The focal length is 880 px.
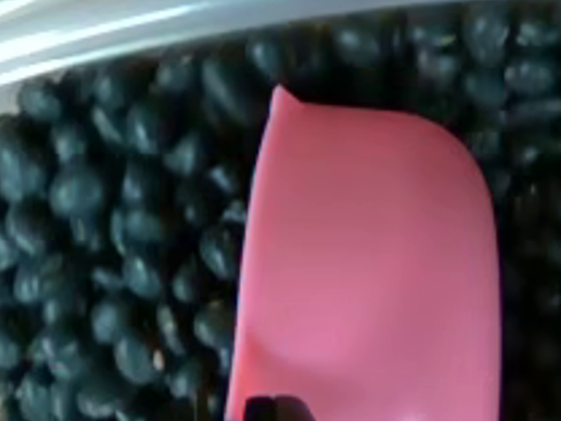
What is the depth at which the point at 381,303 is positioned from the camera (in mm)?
123

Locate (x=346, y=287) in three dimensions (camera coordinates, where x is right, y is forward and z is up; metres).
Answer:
(0.009, 0.123, -0.010)

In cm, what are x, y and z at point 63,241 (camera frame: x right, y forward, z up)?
(-3.8, 15.2, -0.5)

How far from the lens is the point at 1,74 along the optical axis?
13.5 cm

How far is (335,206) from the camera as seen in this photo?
12.5 cm

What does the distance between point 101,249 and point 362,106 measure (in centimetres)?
5.1

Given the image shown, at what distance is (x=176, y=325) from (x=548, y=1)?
0.259 feet

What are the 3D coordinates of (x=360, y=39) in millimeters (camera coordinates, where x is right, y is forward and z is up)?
(12, 138, 27)

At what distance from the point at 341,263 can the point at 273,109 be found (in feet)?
0.089

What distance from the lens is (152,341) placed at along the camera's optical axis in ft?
0.496

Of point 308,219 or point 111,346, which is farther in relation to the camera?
point 111,346

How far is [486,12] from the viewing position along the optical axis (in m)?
0.134

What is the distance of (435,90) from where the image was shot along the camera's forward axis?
14.2cm

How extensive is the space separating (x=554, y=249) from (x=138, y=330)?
0.070 meters

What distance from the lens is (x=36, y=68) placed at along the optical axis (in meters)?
0.135

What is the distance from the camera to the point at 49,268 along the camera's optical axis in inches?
5.99

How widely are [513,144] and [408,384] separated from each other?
0.045m

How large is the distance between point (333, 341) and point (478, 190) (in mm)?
32

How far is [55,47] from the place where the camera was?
0.129m

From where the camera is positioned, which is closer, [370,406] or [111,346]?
[370,406]
